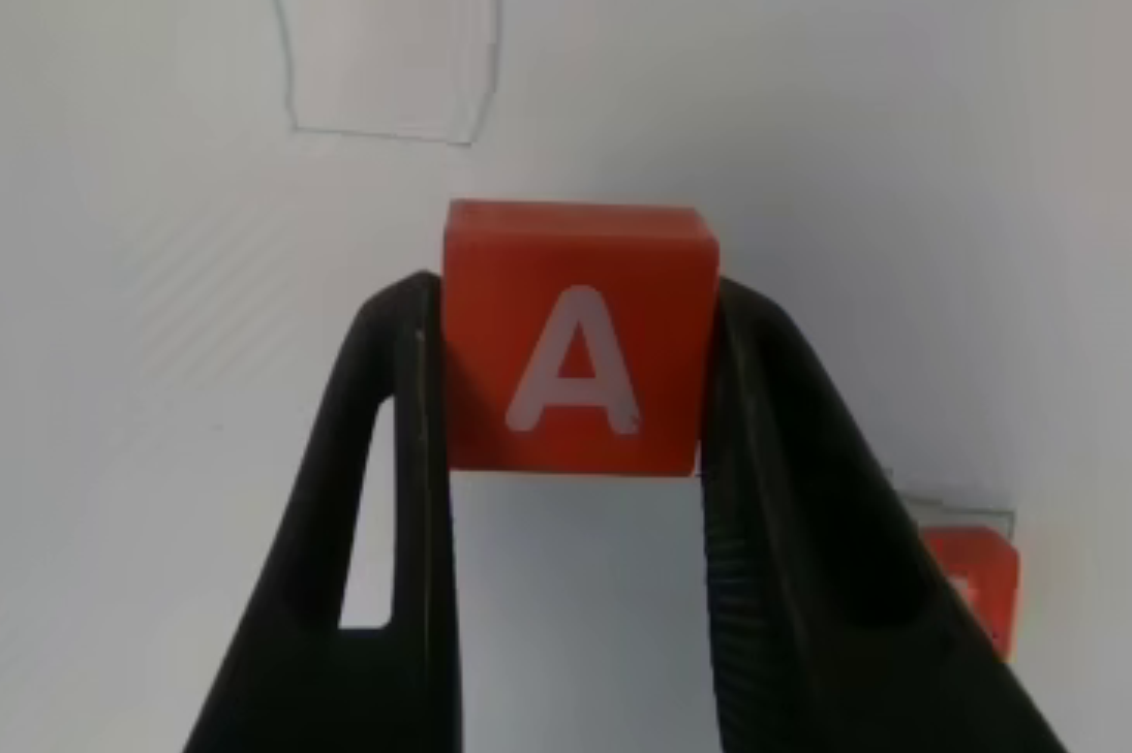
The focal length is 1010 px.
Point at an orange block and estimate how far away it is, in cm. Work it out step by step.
Location: (575, 280)
Endpoints: (573, 472), (583, 206)
Size in pixels = √((583 − 573)² + (472 − 206)²) = 266 px
Actual size ≈ 3.0 cm
Distance from the camera = focal length × actual size ÷ size in pixels = 1010 × 3.0 ÷ 266 = 11.4 cm
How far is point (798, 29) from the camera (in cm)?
21.0
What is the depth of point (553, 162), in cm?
21.7
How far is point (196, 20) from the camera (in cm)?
20.9
